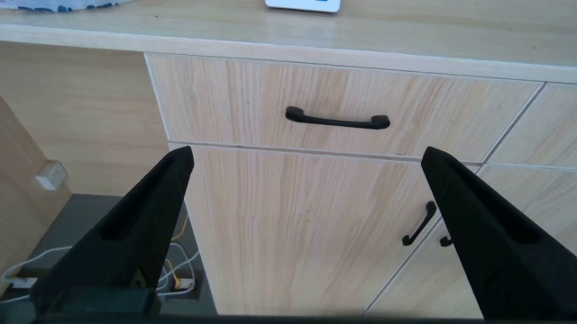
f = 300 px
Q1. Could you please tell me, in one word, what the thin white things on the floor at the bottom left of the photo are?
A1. Cables

Q2. 20 cm — is pixel (501, 283) closer than that to the camera? Format: JSON
A2. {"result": true}

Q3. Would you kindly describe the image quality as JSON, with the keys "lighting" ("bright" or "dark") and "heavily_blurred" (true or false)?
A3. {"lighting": "bright", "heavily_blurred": false}

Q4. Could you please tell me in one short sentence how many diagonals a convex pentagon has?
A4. A convex pentagon has five diagonals.

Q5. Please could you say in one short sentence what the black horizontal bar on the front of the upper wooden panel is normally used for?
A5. It is normally used to pull the drawer open and push it closed.

Q6. What distance separates the drawer handle at (336, 121) from the camera, in cm? Format: JSON
A6. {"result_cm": 37.2}

